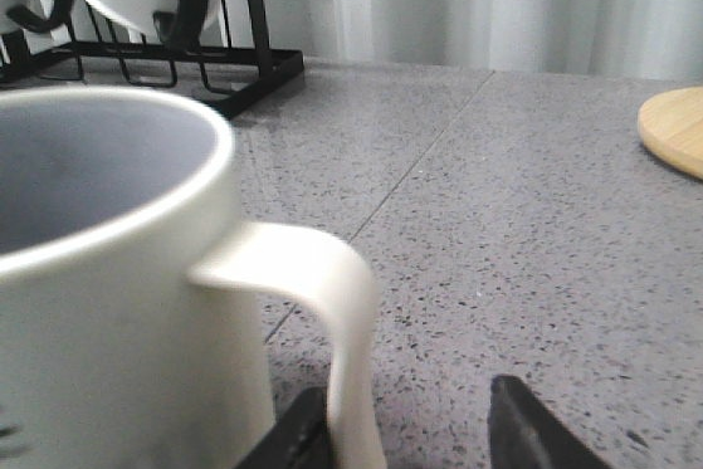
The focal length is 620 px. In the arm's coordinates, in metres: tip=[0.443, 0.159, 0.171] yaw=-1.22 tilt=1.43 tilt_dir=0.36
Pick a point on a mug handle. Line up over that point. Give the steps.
Mug handle: at (347, 348)
Going straight down, the gripper lands: below the picture
Error right in the picture ≈ -0.010 m
Error up in the picture ≈ -0.007 m (as if seen from straight overhead; perspective puts the point's pixel above the landing spot)
Picture right, in the arm's axes = (cos(yaw), sin(yaw)) = (cos(-1.22), sin(-1.22)) = (0.344, -0.939)
Picture up, in the arm's axes = (-sin(yaw), cos(yaw)) = (0.939, 0.344)
Move = error right × picture right + error up × picture up = -0.010 × (0.344, -0.939) + (-0.007) × (0.939, 0.344) = (-0.010, 0.007) m
Goal = tip + move = (0.443, 0.159) + (-0.010, 0.007) = (0.433, 0.166) m
Distance to move = √((-0.010)² + 0.007²) = 0.012 m
Lined up to begin with (within 0.02 m)? 0.012 < 0.02, so yes
